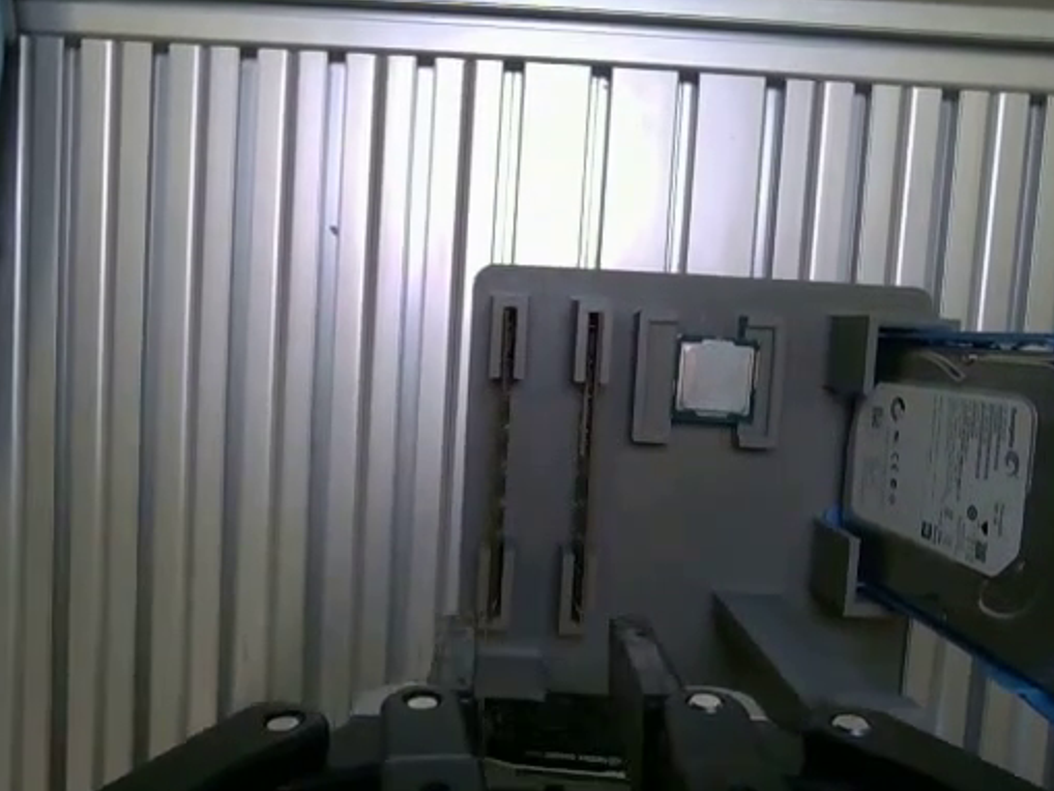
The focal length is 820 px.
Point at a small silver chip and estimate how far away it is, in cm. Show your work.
Position in the image: (717, 369)
Edge pixels: (711, 418), (719, 339)
Span in pixels = √((719 − 711)² + (418 − 339)²) = 79 px
Actual span ≈ 3.4 cm
Distance = focal length × actual span / span in pixels = 820 × 3.4 / 79 = 35.3 cm
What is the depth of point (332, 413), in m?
0.375
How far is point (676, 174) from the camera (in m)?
0.367
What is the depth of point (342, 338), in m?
0.373
